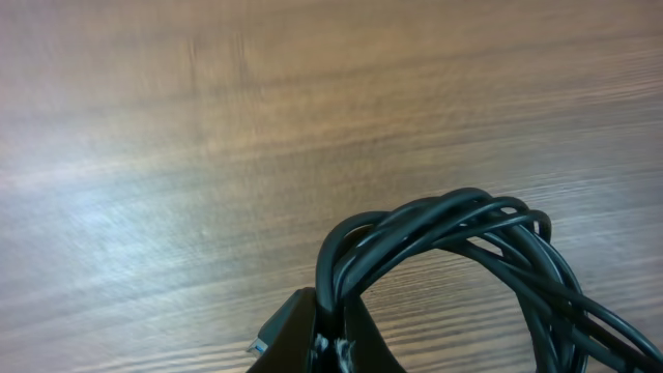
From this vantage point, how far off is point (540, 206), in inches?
approximately 9 in
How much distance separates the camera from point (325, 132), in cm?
approximately 24 cm
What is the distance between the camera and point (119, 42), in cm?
approximately 25 cm
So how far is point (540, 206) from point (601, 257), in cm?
approximately 5 cm
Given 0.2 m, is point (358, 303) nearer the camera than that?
yes
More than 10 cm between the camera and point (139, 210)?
yes
